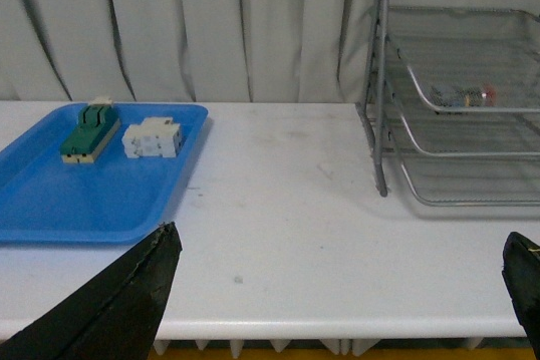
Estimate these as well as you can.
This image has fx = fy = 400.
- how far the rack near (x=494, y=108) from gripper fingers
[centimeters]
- The straight-line distance between the gripper tips and the rack near (x=494, y=108) is 36.3 centimeters.
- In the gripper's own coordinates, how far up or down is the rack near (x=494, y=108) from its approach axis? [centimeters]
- For the arm to point straight at the rack near (x=494, y=108), its up/down shift in the gripper's frame is 10.2 centimeters down.
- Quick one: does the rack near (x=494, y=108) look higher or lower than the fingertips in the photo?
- The rack near (x=494, y=108) is higher in the photo.
